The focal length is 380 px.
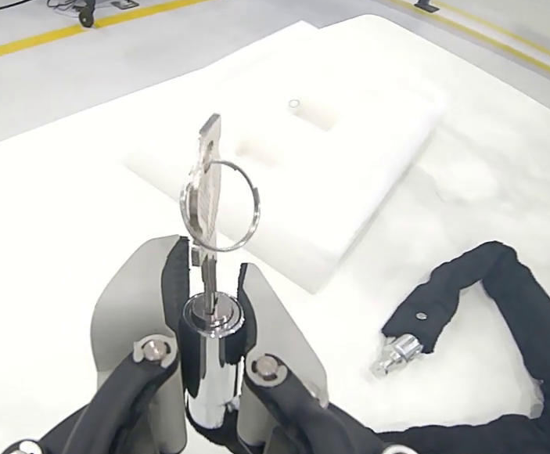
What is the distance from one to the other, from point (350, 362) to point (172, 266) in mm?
181

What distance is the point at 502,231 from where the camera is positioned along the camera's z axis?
1.285 ft

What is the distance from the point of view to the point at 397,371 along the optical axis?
0.843 ft

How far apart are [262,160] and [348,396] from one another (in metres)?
0.194

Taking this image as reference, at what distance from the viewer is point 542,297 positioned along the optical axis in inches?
12.00

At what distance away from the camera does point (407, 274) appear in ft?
1.050

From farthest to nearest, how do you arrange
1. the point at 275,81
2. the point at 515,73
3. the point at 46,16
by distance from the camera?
the point at 515,73 > the point at 46,16 > the point at 275,81

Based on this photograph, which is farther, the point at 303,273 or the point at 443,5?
the point at 443,5

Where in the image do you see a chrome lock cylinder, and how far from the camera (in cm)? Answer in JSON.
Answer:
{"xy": [211, 369], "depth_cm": 10.1}

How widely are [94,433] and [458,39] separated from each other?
306.5cm

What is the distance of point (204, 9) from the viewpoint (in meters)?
2.213

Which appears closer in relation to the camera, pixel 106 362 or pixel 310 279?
pixel 106 362

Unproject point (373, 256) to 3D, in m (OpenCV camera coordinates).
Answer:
(0.080, 0.025, 0.322)

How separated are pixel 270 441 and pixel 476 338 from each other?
26.6 centimetres

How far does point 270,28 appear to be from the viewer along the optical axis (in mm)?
2189

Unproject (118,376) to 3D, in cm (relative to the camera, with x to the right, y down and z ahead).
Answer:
(-3.5, 3.4, 7.8)

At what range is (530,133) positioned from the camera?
0.545 m

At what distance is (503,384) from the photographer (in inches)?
10.77

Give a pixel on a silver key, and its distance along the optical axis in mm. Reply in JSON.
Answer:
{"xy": [205, 197], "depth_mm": 103}
